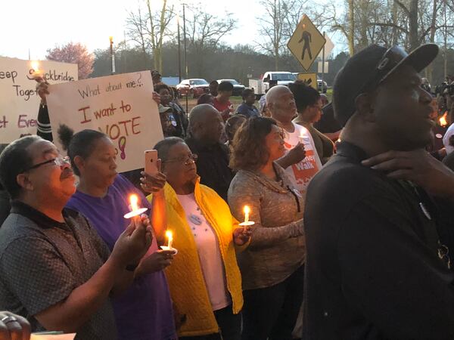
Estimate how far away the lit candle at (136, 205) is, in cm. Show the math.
Endpoints: (134, 193), (134, 217)
Actual size: about 11.2 cm
Apparent size = 217 - 193 = 24 px
Focal length: about 530 px
Distance = focal length * actual size / apparent size = 530 * 11.2 / 24 = 247.3 cm
